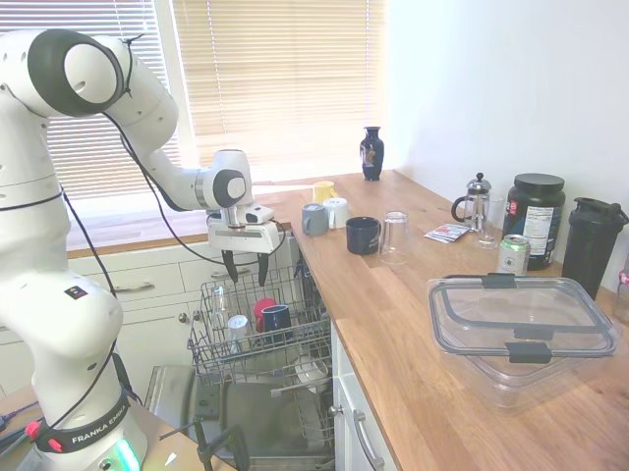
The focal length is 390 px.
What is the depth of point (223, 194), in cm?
83.7
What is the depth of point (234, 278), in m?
1.040
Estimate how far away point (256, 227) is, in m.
0.937
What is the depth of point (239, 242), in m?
0.984
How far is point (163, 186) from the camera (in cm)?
85.0
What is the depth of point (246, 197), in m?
0.941
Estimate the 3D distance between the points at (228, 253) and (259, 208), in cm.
15.9
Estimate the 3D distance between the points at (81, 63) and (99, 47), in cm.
4.0
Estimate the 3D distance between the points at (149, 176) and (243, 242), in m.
0.274
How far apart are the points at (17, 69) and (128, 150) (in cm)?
28.4
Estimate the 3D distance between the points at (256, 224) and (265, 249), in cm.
7.0
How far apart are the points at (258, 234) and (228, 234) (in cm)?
9.3
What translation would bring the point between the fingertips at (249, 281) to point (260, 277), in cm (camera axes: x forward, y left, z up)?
-3.5, -3.6, 1.4
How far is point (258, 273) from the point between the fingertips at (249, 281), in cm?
5.4
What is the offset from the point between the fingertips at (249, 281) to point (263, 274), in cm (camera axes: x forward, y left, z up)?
-2.9, -4.3, 2.1
